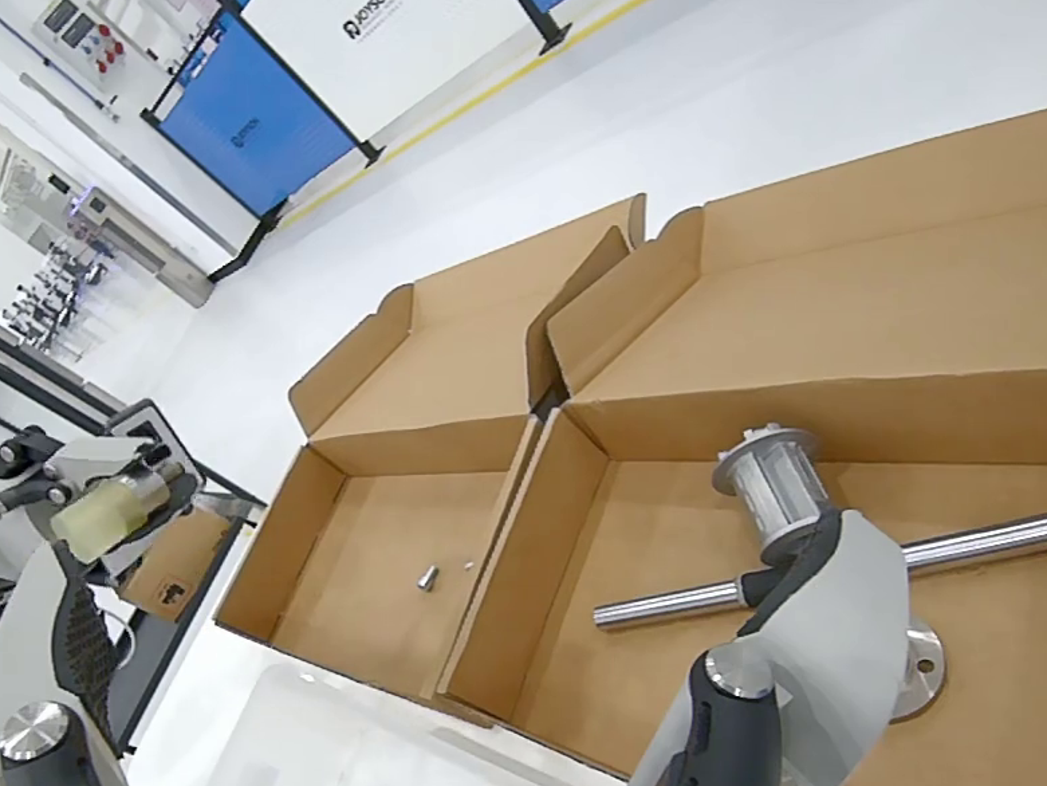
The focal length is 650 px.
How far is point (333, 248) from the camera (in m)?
3.319
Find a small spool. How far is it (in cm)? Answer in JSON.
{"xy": [770, 471], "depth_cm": 34.5}
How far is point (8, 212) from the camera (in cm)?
440.0
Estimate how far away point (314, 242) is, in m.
3.605
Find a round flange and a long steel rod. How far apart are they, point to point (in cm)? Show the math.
Round flange: pixel (924, 672), depth ≈ 28.6 cm
Long steel rod: pixel (1031, 534), depth ≈ 28.1 cm
Offset in the image plane ≈ 7.8 cm
Depth offset = 28.6 − 28.1 = 0.5 cm
Distance = √(offset in the image plane² + depth offset²) = √(7.8² + 0.5²) = 7.8 cm
